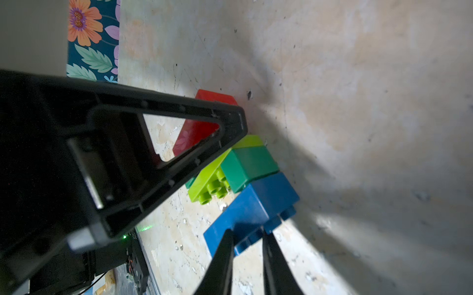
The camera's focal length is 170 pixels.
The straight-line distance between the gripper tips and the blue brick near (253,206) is 26 mm.
